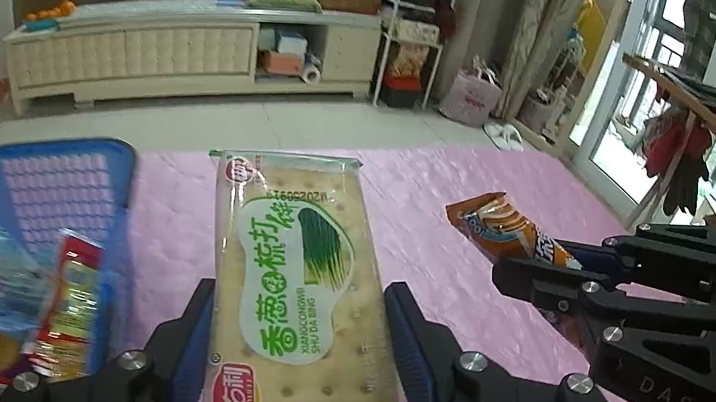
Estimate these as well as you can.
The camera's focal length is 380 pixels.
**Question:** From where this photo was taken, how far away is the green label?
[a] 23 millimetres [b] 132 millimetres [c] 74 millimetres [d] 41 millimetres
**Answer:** b

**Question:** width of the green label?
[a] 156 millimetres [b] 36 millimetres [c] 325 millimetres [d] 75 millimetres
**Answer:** b

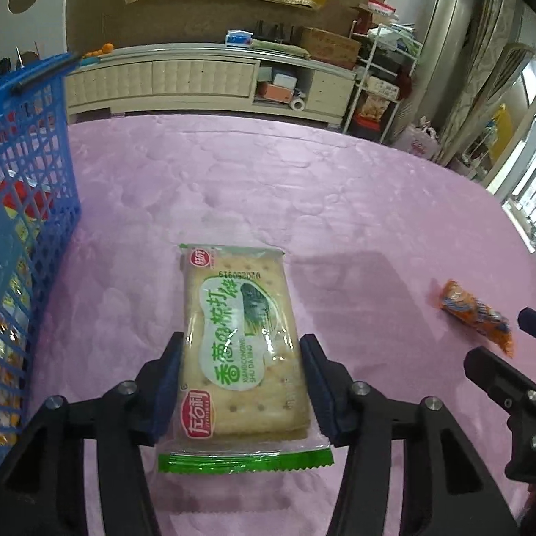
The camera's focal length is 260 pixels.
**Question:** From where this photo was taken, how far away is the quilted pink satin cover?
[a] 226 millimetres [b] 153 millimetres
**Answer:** a

